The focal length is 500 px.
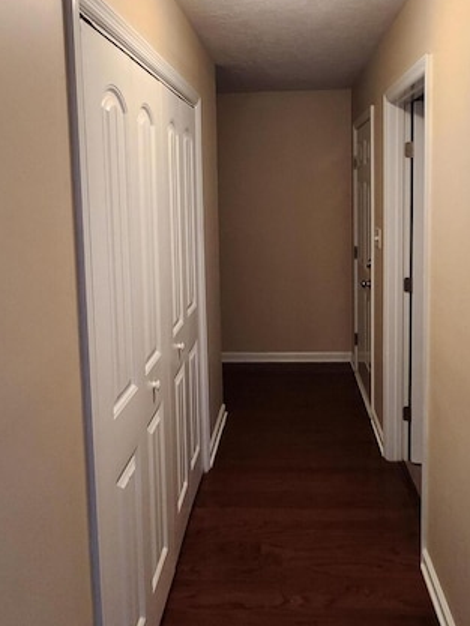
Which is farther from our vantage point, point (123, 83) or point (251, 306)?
point (251, 306)

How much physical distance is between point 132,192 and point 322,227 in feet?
9.73

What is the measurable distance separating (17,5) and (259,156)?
3.50 metres

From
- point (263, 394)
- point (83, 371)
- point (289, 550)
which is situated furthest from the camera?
point (263, 394)

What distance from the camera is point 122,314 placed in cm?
145

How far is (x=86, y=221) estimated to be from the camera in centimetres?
113

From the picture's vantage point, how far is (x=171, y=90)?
1953 mm

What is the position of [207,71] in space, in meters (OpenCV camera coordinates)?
(-0.16, -1.45, 2.79)

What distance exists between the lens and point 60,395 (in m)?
1.09

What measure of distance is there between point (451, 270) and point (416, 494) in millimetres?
1409

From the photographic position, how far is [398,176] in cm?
250

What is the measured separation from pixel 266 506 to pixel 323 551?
39cm

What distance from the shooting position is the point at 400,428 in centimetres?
286

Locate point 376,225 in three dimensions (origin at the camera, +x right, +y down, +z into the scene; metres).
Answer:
(0.87, -0.55, 2.97)

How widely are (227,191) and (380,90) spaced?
6.13 feet

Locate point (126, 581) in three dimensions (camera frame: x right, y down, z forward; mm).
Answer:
(-294, 724, 1564)

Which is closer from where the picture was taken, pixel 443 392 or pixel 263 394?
pixel 443 392

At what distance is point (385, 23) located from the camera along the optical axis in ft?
7.55

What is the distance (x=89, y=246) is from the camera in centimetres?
115

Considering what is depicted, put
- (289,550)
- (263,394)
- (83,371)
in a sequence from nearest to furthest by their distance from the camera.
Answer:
(83,371) → (289,550) → (263,394)

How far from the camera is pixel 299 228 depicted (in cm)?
427

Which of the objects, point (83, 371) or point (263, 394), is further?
point (263, 394)

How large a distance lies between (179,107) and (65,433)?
1.51 meters
